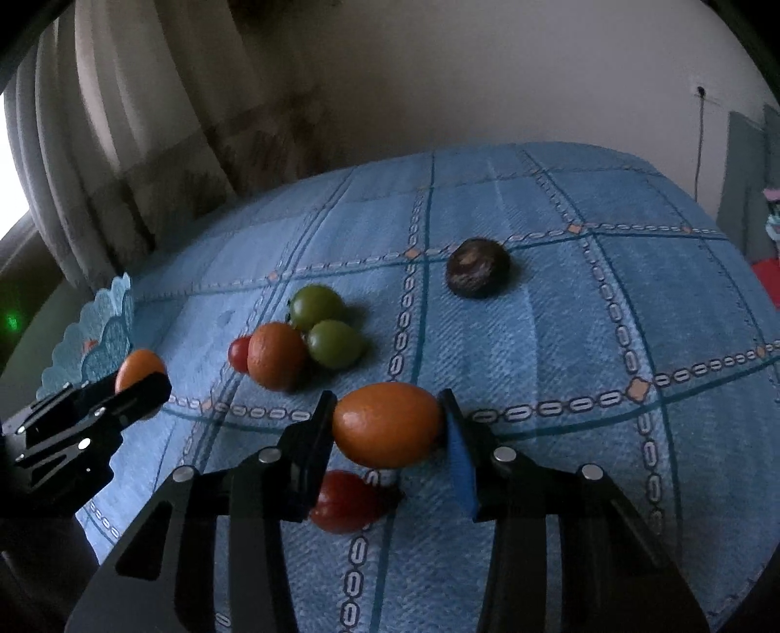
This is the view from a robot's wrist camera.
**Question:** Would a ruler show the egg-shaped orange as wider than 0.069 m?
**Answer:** No.

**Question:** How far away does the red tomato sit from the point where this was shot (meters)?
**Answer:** About 0.097 m.

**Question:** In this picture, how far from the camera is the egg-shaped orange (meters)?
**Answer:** About 0.095 m.

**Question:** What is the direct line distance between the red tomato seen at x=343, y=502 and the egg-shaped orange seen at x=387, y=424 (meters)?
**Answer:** About 0.038 m.

